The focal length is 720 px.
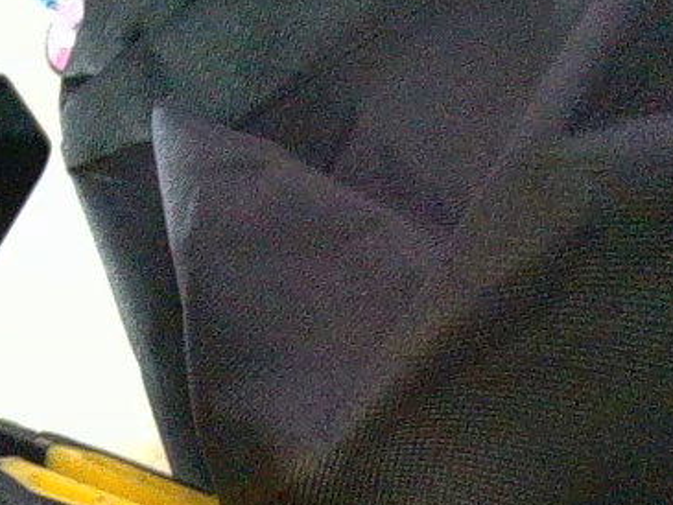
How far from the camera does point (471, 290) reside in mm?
122

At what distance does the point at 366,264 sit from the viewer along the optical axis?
0.153 m

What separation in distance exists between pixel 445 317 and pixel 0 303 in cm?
25.4

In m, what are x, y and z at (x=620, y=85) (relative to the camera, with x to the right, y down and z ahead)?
(0.058, -0.034, 0.146)

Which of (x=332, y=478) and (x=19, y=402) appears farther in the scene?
(x=19, y=402)

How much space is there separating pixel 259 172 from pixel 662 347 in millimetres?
97

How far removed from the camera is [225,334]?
0.484ft

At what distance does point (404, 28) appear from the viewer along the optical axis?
205mm

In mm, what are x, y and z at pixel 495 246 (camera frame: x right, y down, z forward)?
(28, -1, 124)

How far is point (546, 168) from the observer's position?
12.6cm

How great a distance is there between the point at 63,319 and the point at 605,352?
0.240m

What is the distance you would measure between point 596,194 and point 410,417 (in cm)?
4.9

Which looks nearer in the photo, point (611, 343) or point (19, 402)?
point (611, 343)

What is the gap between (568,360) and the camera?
0.381 feet

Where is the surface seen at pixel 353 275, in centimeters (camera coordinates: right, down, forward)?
(0.4, 0.5, 15.1)

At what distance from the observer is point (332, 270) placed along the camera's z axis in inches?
6.01

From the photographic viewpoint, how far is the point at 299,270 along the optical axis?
0.504 ft

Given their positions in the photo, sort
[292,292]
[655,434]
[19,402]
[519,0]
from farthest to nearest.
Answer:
1. [19,402]
2. [519,0]
3. [292,292]
4. [655,434]

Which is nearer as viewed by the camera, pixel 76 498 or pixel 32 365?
pixel 76 498

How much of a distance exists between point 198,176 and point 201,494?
72mm

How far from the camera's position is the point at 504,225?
0.411ft

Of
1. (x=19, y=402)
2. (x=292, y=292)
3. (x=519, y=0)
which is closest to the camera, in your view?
(x=292, y=292)
